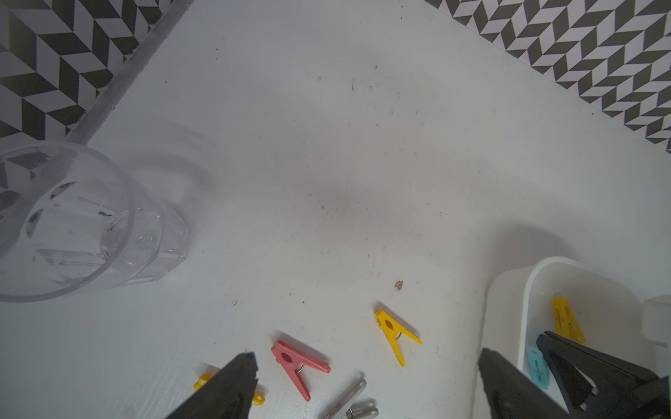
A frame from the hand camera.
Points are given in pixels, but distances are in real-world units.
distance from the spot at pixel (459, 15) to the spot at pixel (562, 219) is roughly 33 cm
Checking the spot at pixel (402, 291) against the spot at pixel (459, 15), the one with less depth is the spot at pixel (402, 291).
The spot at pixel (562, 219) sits 33 cm from the camera.
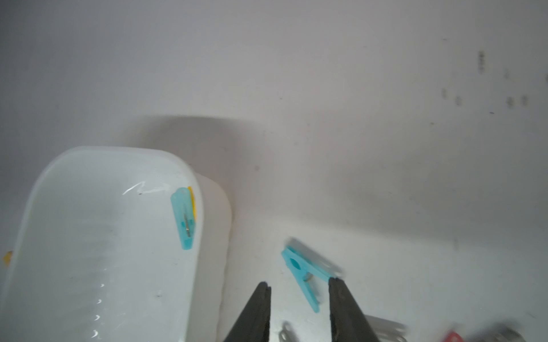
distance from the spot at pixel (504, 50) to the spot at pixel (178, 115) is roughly 32 cm
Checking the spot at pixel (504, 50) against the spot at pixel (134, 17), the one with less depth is the spot at pixel (504, 50).
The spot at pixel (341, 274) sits 17 cm from the camera.
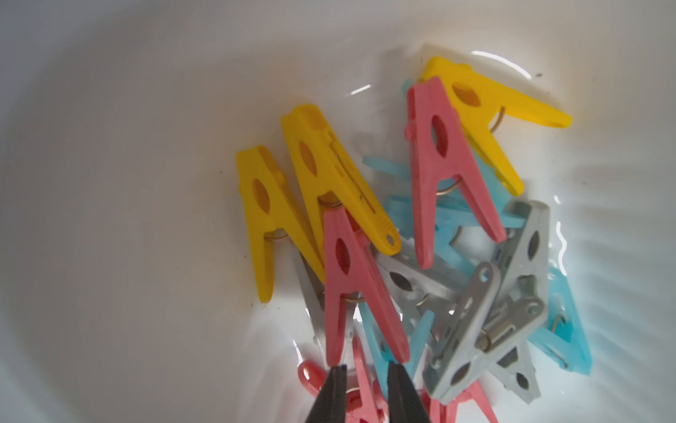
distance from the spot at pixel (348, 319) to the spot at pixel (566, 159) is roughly 11 cm
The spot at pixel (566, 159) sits 11 cm from the camera.
